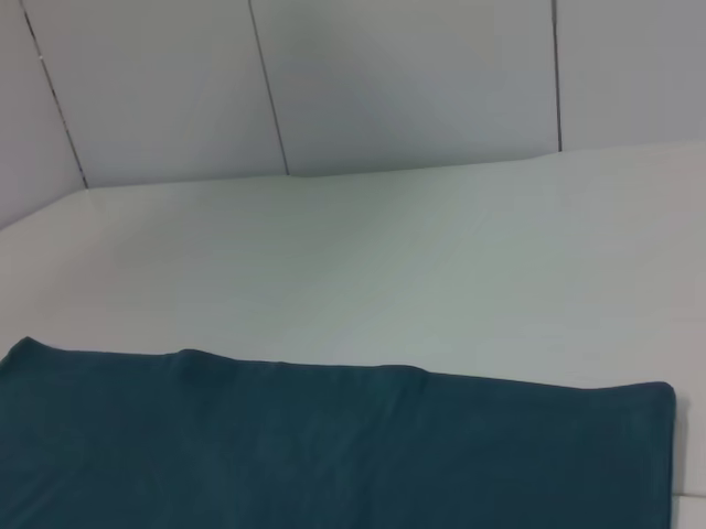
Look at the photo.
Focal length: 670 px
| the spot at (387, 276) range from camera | 25 inches. |
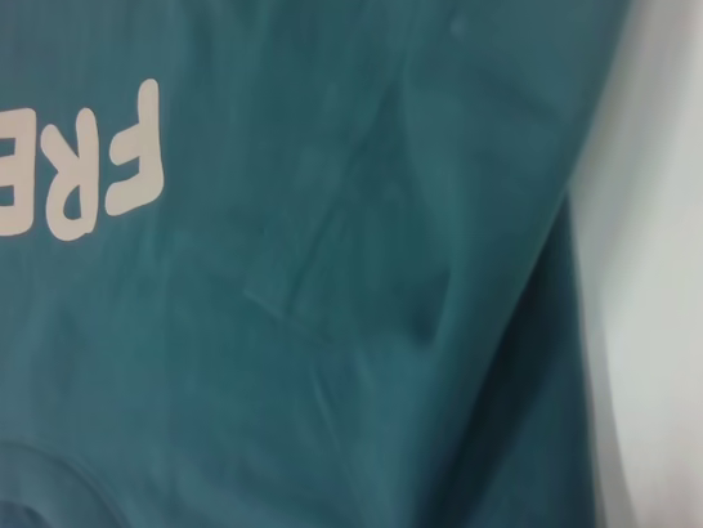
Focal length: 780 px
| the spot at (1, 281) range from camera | 13 inches. |
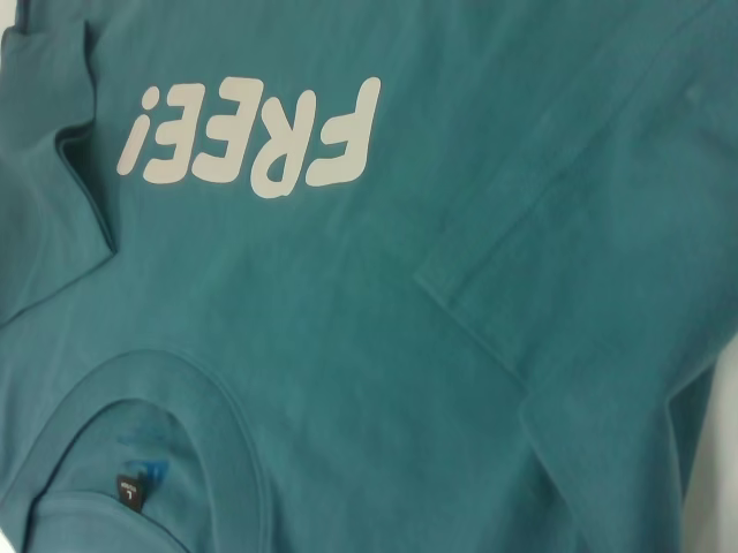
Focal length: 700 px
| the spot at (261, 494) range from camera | 11 inches. |
